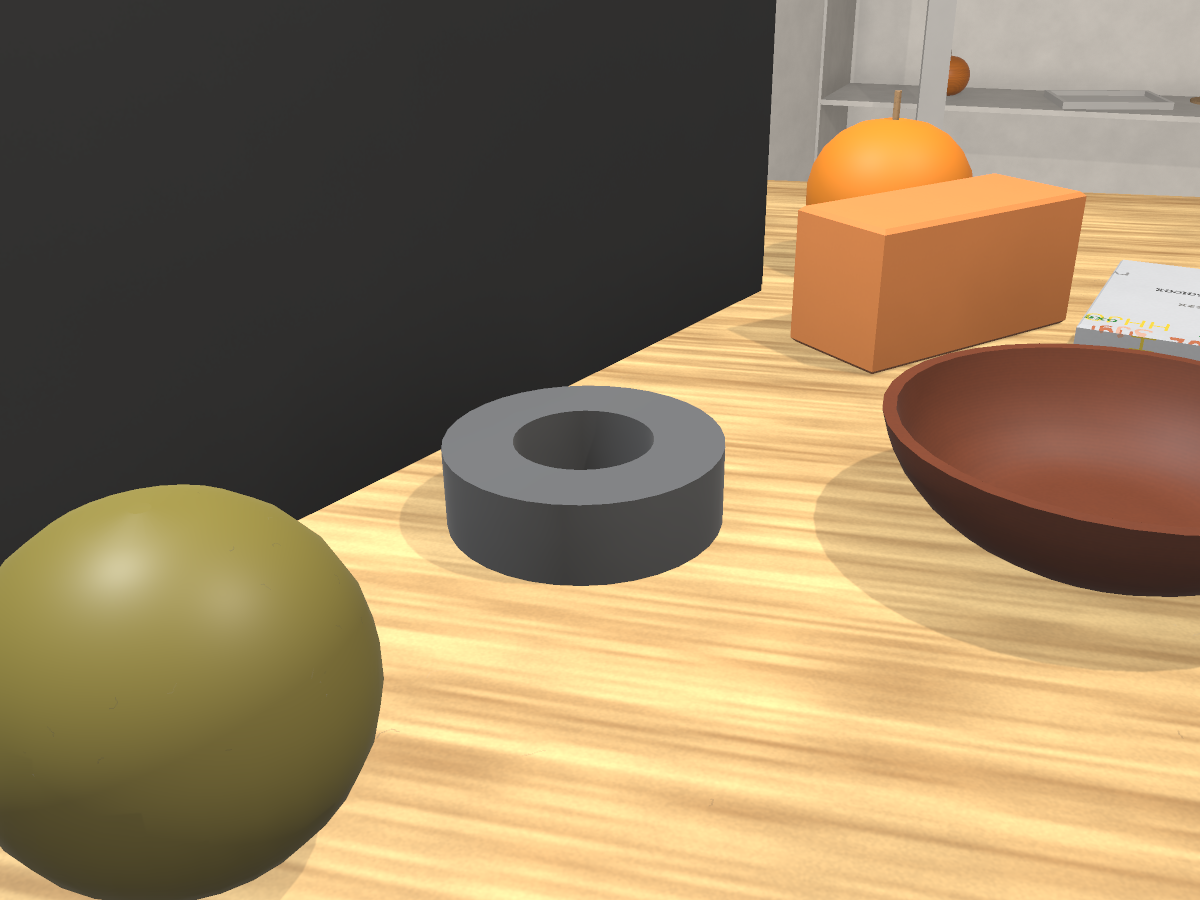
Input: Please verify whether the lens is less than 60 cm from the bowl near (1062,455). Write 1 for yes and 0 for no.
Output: 1
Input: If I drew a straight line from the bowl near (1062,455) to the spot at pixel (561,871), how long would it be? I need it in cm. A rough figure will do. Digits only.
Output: 17
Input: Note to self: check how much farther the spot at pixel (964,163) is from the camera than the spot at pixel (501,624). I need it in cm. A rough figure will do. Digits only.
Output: 19
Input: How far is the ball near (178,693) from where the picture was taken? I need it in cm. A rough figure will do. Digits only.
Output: 13
